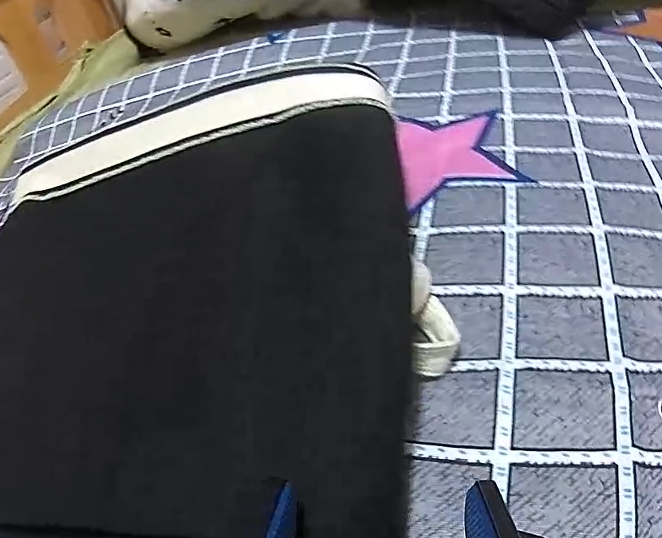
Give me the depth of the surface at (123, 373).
16.7cm
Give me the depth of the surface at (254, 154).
22.9cm
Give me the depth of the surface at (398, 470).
13.5cm
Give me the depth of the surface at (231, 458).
13.4cm
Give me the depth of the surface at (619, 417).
14.0cm
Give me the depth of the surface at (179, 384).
15.6cm
